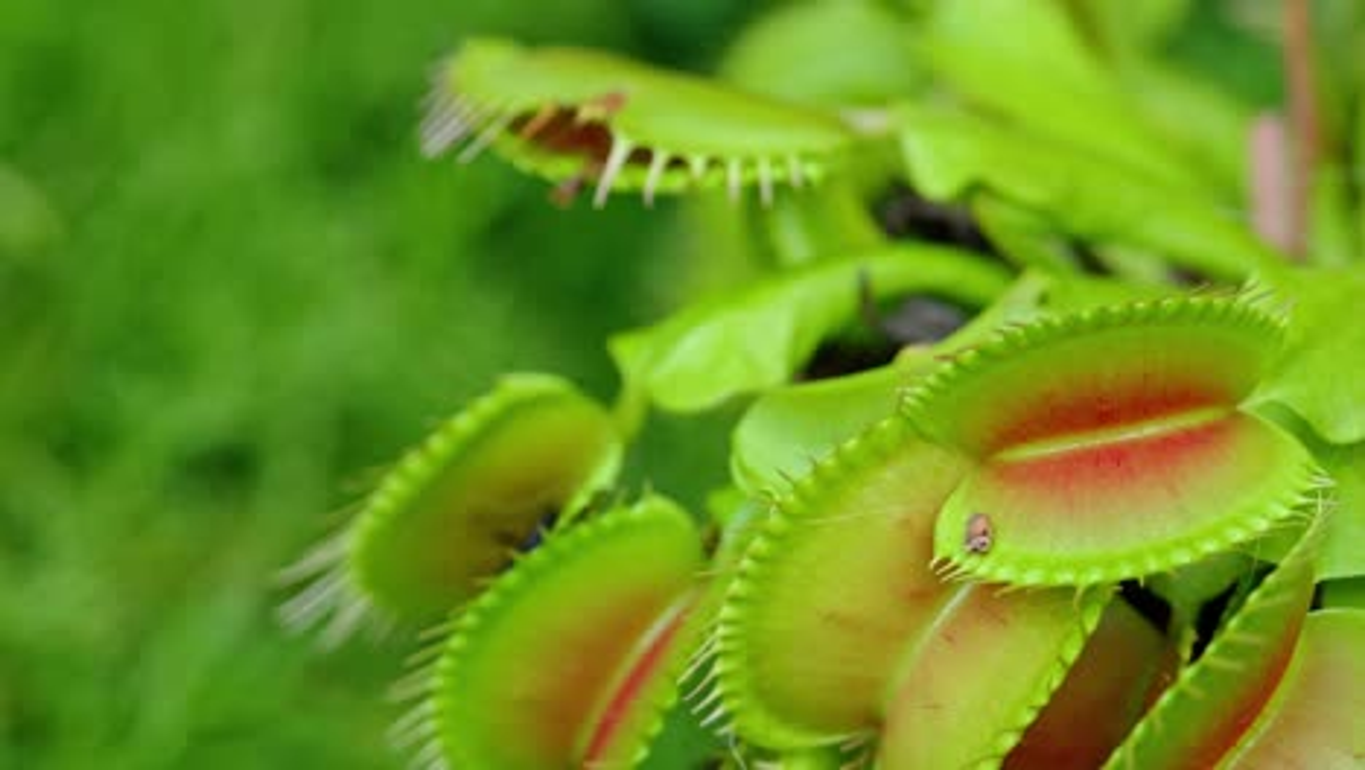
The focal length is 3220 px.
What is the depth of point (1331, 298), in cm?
19.7
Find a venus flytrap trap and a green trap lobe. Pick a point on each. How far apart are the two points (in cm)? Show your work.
Venus flytrap trap: pixel (622, 123), depth ~ 21.2 cm
Green trap lobe: pixel (1098, 374), depth ~ 18.2 cm
Difference across the image ~ 3.2 cm
Depth difference = 21.2 - 18.2 = 3.0 cm
Distance = sqrt(difference across the image**2 + depth difference**2) = sqrt(3.2**2 + 3.0**2) = 4.4 cm
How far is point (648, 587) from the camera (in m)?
0.20
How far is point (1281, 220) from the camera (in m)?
0.23
